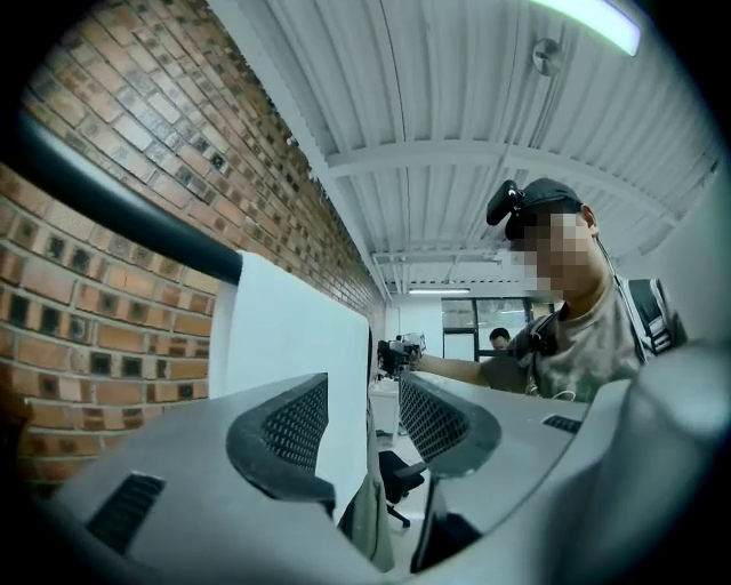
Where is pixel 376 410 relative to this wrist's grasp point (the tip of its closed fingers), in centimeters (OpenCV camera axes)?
(16.2, 161.1, 200.0)

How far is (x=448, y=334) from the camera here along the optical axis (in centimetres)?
392.1

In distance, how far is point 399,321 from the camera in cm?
408.2

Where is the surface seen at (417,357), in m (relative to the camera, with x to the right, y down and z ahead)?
(0.162, 0.201, 0.492)

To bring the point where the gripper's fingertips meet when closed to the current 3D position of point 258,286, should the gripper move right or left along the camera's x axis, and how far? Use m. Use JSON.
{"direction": "left", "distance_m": 0.090}

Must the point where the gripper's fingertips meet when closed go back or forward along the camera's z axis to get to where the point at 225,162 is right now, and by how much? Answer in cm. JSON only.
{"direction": "forward", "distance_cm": 27.4}

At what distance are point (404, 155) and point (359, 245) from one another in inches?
41.70

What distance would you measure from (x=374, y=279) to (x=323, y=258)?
1755mm

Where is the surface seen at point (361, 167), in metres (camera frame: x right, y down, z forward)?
(-0.020, -0.941, 1.144)

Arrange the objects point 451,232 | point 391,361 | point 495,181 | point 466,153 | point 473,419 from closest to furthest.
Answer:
point 473,419
point 391,361
point 466,153
point 495,181
point 451,232

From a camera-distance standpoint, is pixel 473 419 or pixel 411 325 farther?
pixel 411 325

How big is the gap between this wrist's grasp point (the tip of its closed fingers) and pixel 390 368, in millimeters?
440

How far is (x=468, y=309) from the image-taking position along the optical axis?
12.938ft

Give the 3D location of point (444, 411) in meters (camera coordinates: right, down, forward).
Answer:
(0.039, 0.058, 0.068)

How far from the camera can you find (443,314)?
13.278ft

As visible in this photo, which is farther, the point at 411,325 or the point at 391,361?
the point at 411,325

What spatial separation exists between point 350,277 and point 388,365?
1.188 m

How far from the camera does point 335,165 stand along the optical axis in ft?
3.792

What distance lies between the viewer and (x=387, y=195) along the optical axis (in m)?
1.640

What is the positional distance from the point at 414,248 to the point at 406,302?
1.976m

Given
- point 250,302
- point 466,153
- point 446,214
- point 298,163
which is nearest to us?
point 250,302

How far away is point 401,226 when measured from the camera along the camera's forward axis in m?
2.119

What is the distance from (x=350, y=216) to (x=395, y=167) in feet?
2.026

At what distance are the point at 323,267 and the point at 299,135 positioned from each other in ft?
2.668

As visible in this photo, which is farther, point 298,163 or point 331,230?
point 331,230

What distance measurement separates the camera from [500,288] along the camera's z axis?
3739mm

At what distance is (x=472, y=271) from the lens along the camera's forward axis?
3304 mm
